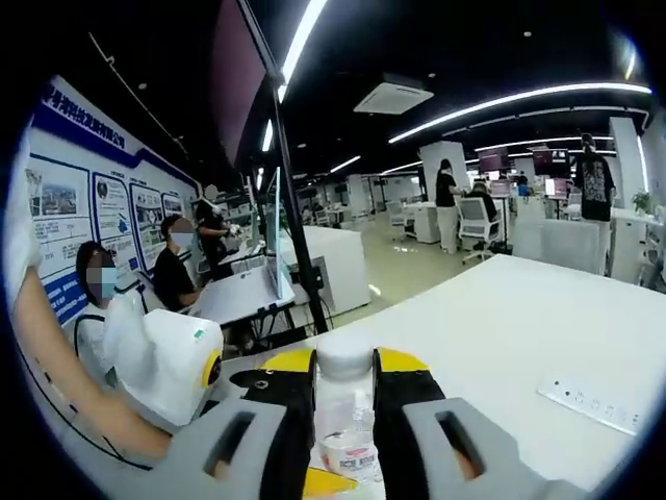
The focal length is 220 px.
Depth estimate for the surface at (425, 143), please. (in cm) Don't use digits.
Four hundred sixty-nine centimetres

Please report the distance between the lens and the surface at (203, 351). (in cm) Don't use digits.
Nine centimetres

Is the surface at (459, 198) less than 200 centimetres away from where the picture was taken? (yes/no)
No

Which is further into the scene, the surface at (408, 199) or the surface at (430, 88)?
The surface at (408, 199)

Check: the surface at (369, 111) nearer than 400 centimetres to camera? (yes/no)
Yes

Please report the distance between the lens and the surface at (466, 388). (in cm) Don't use digits.
Twenty-seven centimetres

Could you work out the distance between the surface at (408, 199) and the surface at (466, 388) in cm? Don't use digits.
Five hundred five centimetres

